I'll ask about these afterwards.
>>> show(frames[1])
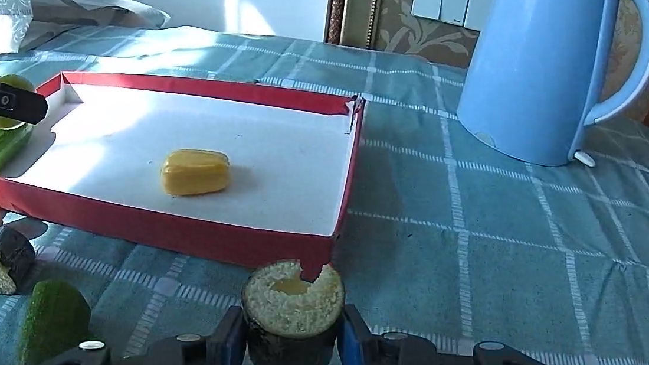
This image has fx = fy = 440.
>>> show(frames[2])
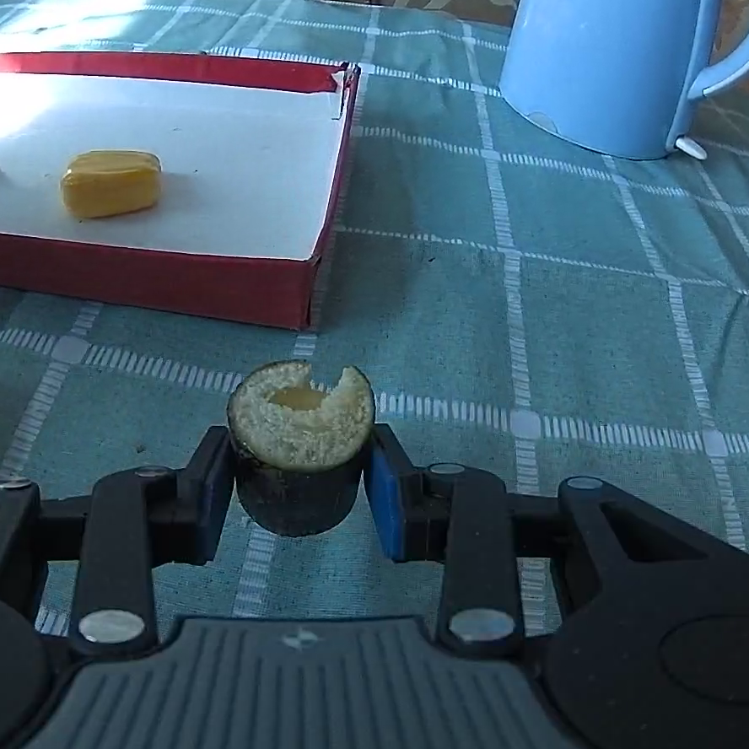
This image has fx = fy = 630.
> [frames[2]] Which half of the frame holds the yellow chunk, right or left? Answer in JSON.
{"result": "left"}
